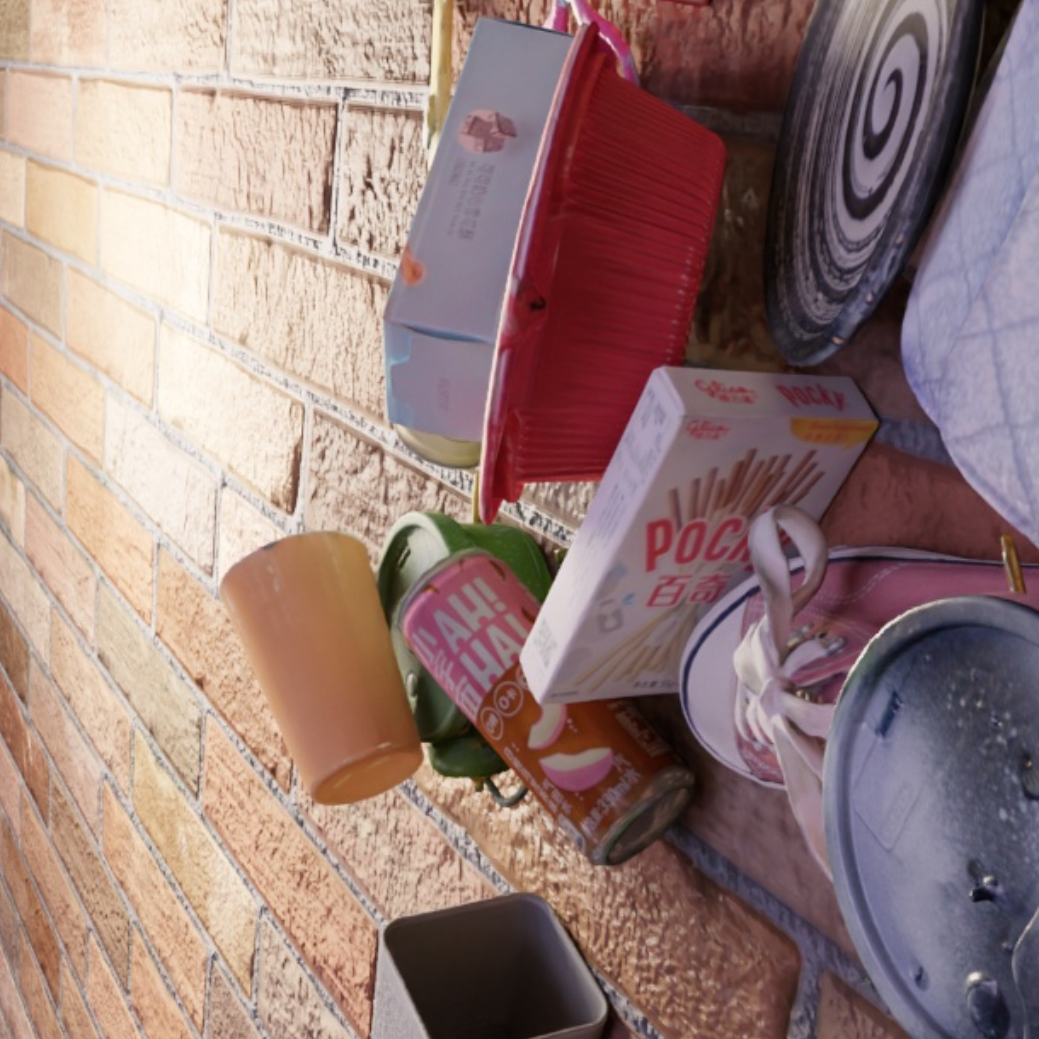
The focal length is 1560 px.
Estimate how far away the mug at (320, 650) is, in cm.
78.4
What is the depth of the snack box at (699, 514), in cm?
59.1
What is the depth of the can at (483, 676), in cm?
68.1
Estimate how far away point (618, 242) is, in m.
0.566
